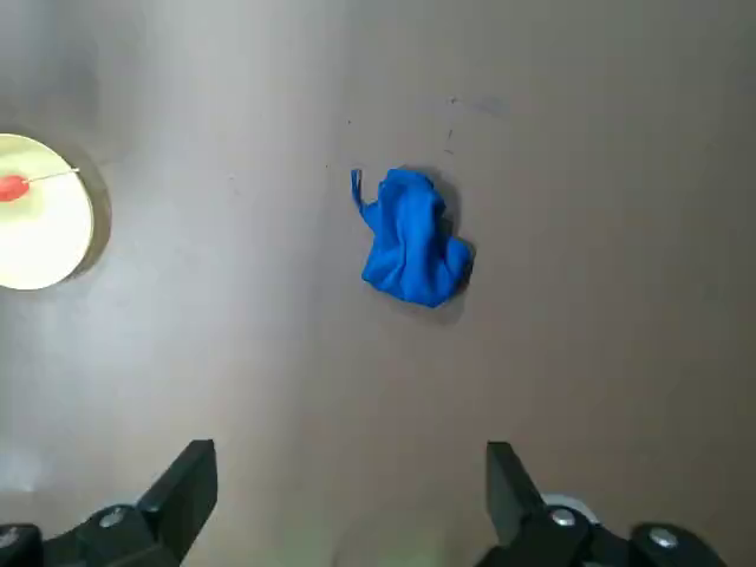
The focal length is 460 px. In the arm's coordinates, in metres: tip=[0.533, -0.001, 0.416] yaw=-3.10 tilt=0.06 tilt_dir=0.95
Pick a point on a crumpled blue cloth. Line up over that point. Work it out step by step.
Crumpled blue cloth: at (414, 242)
Going straight down, the gripper lands at: (385, 278)
Offset right in the image ≈ 0.033 m
Offset up in the image ≈ 0.043 m
Image right, in the arm's axes = (cos(yaw), sin(yaw)) = (cos(-3.10), sin(-3.10)) = (-0.999, -0.042)
Image up, in the arm's axes = (-sin(yaw), cos(yaw)) = (0.042, -0.999)
Move = offset right × image right + offset up × image up = 0.033 × (-0.999, -0.042) + 0.043 × (0.042, -0.999) = (-0.031, -0.044) m
Target = tip + move = (0.533, -0.001) + (-0.031, -0.044) = (0.502, -0.045) m
Length of the move = √((-0.031)² + (-0.044)²) = 0.054 m
Lined up already (within 0.02 m)? 0.054 ≥ 0.02, so no
